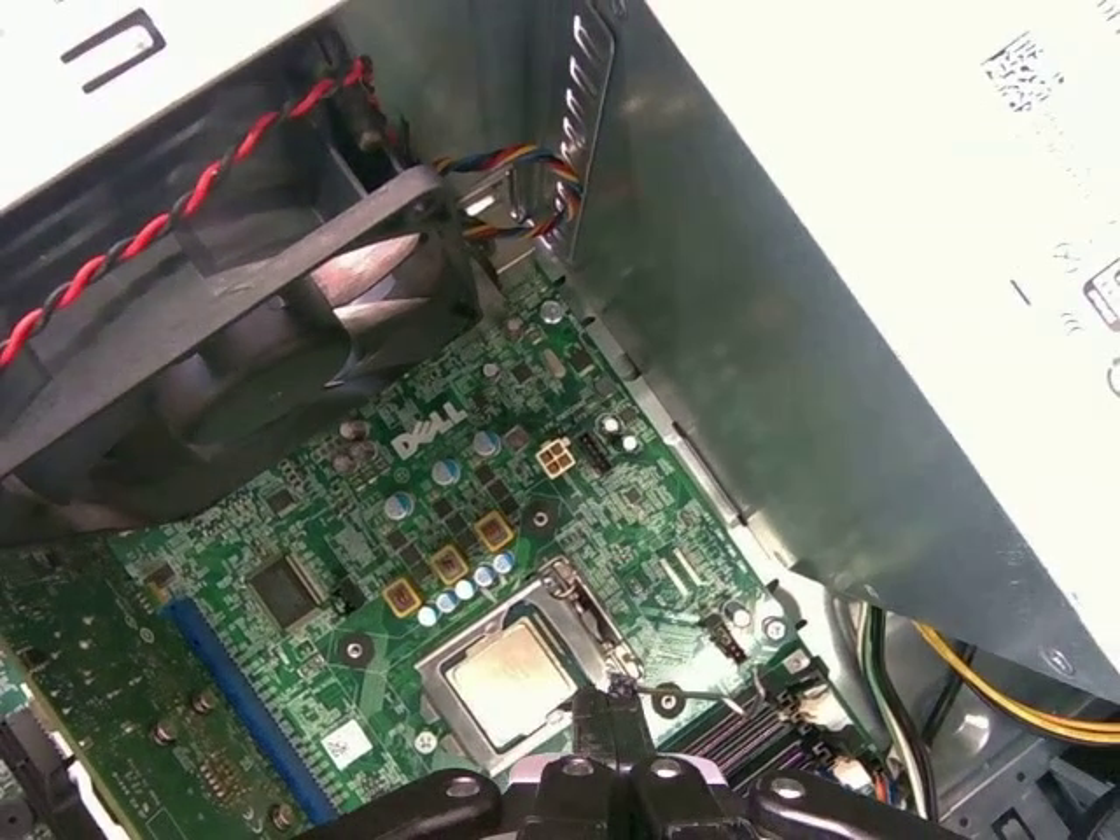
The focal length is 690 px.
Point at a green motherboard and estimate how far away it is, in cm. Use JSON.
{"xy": [496, 543], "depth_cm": 22.6}
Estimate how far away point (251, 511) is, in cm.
22.9
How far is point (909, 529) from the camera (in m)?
0.130
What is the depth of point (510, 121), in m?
0.169
